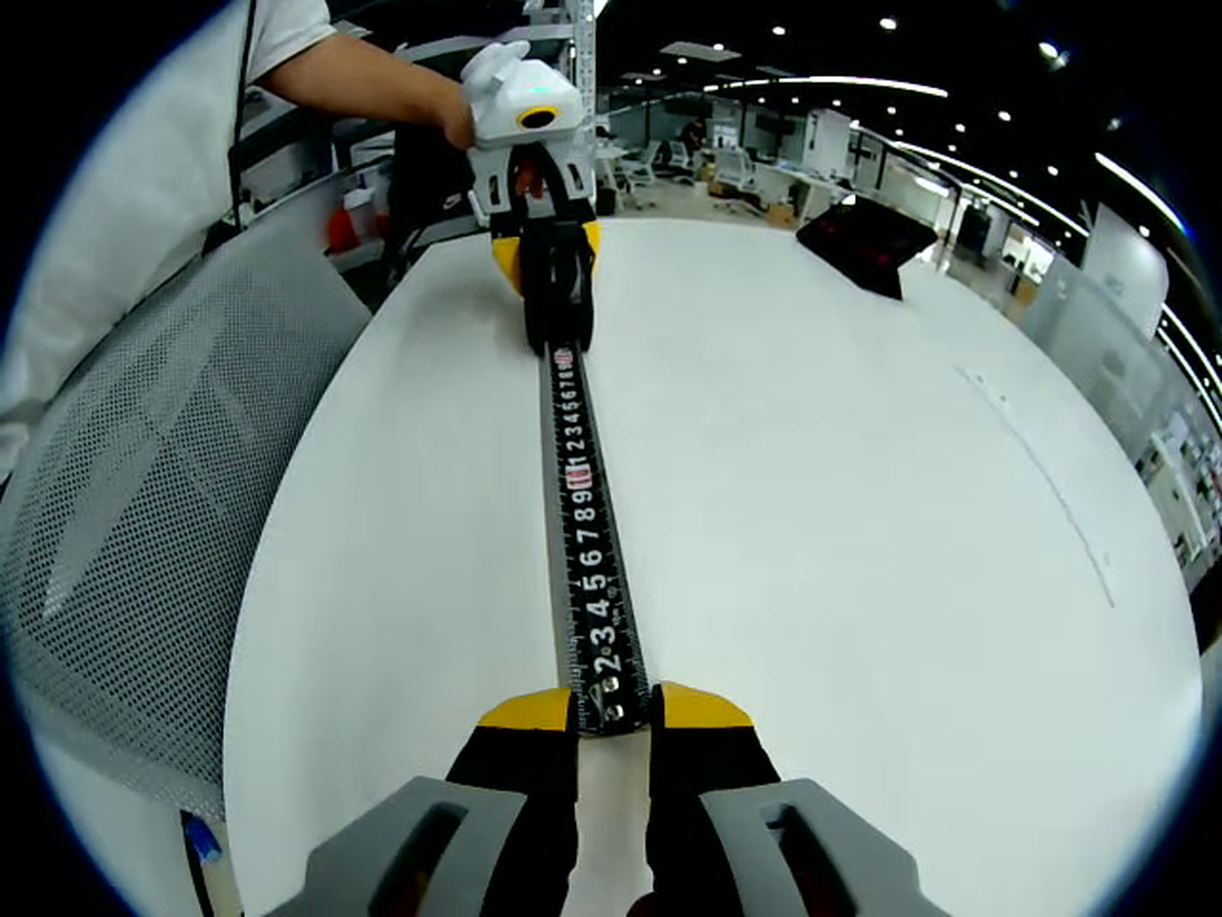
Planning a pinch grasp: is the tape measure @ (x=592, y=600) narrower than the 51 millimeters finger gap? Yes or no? yes
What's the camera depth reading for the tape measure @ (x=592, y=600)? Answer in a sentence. From the look of it, the tape measure @ (x=592, y=600) is 138 millimeters from the camera.
